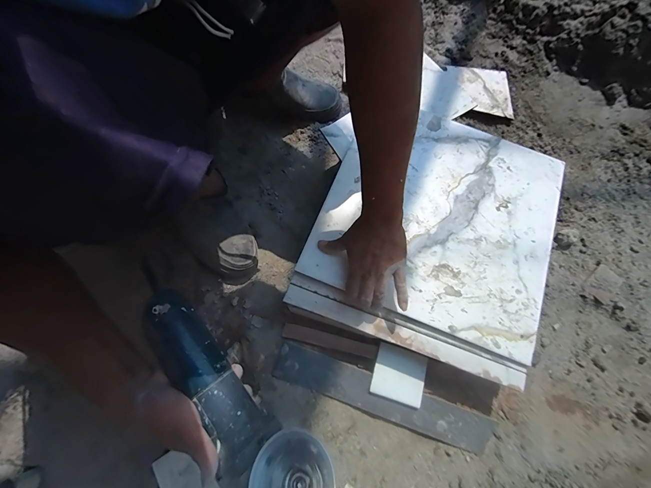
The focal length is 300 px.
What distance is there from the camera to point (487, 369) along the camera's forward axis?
0.47 meters

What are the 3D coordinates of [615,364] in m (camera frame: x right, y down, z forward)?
(0.557, 0.231, 0.569)

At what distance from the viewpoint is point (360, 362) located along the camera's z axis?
53.1 cm

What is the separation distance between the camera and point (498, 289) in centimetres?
49.3

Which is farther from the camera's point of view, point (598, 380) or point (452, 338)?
point (598, 380)

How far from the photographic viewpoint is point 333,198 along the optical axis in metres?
0.53

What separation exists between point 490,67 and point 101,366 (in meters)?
0.98

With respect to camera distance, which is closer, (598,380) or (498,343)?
(498,343)

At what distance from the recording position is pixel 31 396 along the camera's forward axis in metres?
0.50

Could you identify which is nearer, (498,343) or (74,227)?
(74,227)

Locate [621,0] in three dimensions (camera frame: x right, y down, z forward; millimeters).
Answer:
(715, -587, 714)

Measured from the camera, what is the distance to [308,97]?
2.133 feet

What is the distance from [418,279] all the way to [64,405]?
62.8cm

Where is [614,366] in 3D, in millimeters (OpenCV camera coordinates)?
(554, 235, 568)

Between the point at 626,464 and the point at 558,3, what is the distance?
1.02 meters

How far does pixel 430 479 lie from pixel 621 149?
81.8 cm

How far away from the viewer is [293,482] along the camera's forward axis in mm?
280

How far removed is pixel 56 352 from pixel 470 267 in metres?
0.56

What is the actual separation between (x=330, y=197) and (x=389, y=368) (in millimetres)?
318

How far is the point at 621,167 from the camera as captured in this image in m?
0.68

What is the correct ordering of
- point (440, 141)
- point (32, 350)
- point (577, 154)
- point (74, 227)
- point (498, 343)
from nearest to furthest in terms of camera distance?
point (74, 227) → point (32, 350) → point (498, 343) → point (440, 141) → point (577, 154)

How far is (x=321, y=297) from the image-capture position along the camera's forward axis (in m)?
0.49

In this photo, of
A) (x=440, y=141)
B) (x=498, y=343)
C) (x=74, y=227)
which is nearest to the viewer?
(x=74, y=227)
